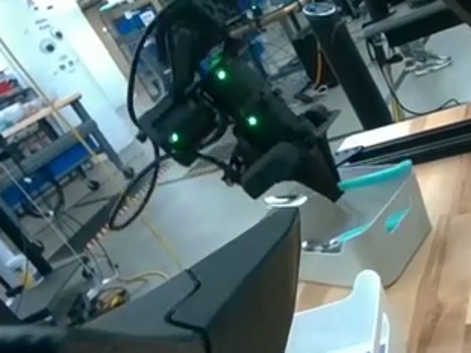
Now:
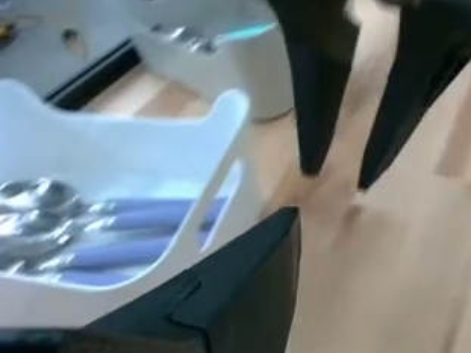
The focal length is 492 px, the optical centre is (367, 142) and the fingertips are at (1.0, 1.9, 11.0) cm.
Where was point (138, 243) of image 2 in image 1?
out of view
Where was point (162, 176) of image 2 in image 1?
[332, 347]
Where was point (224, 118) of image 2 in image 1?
[367, 290]
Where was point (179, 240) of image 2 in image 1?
out of view
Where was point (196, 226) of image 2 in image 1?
out of view
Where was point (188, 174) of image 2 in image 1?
[351, 338]
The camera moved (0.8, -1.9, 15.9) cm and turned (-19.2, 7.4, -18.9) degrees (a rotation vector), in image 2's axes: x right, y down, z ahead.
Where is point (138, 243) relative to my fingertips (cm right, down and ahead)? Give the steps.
Match in image 1: out of view, so can't triangulate
Depth ≈ 29.6 cm
Right of the camera = (x − centre x) × depth ÷ focal length = (138 − 367) × 29.6 ÷ 492 = -13.8 cm
Down from the camera = (y − centre y) × depth ÷ focal length = (243 − 142) × 29.6 ÷ 492 = 6.1 cm
From the fingertips = (right, down, depth) − fingertips = (-13.8, 6.1, 29.6) − (1.0, 1.9, 11.0) = (-14.8, 4.2, 18.6) cm
Between the fingers? no
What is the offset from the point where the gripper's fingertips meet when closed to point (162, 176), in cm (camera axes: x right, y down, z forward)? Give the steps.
Match in image 1: (332, 347)
Lens distortion: small
Corrected for the turn = (332, 347) rotated by (19.2, -7.4, 18.9) degrees = (237, 146)
Parallax in x = 237 − 162 = 75 px
Pixels from centre = 237 − 367 = -130 px
Depth = (focal length × move right − pixels from centre × move ahead) ÷ parallax = (492 × 0.8 − (-130) × 15.9) ÷ 75 = (393.6 − (-2067)) ÷ 75 = 2460.6 ÷ 75 = 32.8 cm
Right of the camera = (x − centre x) × depth ÷ focal length = (162 − 367) × 32.8 ÷ 492 = -13.7 cm
Down from the camera = (y − centre y) × depth ÷ focal length = (176 − 142) × 32.8 ÷ 492 = 2.3 cm
From the fingertips = (right, down, depth) − fingertips = (-13.7, 2.3, 32.8) − (1.0, 1.9, 11.0) = (-14.7, 0.4, 21.8) cm
Between the fingers? no
